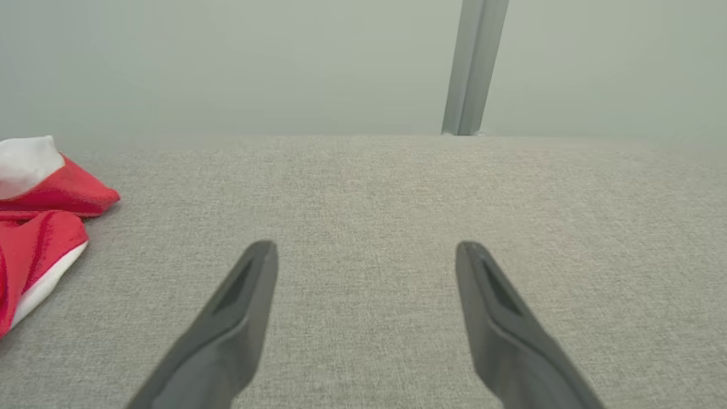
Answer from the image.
(1) I'd like the distance from the camera to the spot at (149,23).
Solution: 62.5 centimeters
(2) I'd like the distance from the camera to the spot at (609,122).
Solution: 83.4 centimeters
(3) I'd like the distance from the camera to the spot at (242,329).
Solution: 7.8 centimeters
